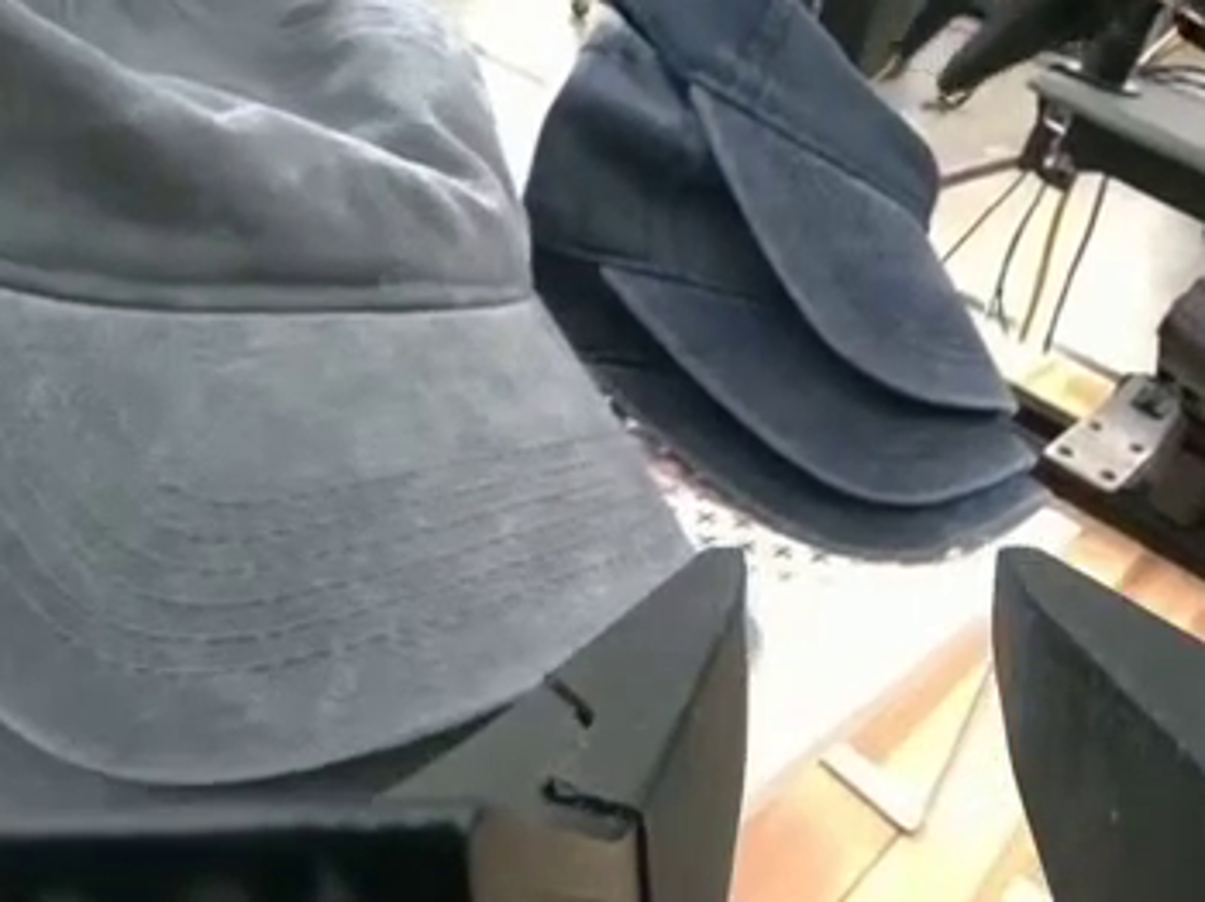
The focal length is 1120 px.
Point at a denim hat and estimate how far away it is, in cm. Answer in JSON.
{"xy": [631, 208], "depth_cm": 34.2}
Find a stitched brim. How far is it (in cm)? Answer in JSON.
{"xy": [294, 507], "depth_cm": 18.5}
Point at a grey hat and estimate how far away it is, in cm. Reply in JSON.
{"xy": [118, 356], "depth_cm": 17.6}
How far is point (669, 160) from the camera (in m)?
0.341
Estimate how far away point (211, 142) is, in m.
0.185
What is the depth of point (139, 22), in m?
0.237
